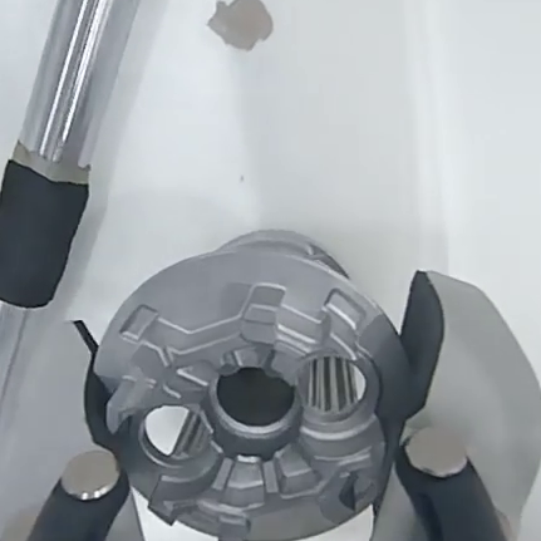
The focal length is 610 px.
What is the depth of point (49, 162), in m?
0.14
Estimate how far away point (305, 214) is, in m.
0.15
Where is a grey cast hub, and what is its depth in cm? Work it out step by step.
Location: (279, 375)
Edges: (201, 255), (315, 532)
Span in pixels = √((315 − 201)² + (532 − 255)²) = 300 px
True span ≈ 5.3 cm
Depth = focal length × true span ÷ span in pixels = 610 × 5.3 ÷ 300 = 10.8 cm
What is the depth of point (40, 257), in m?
0.15
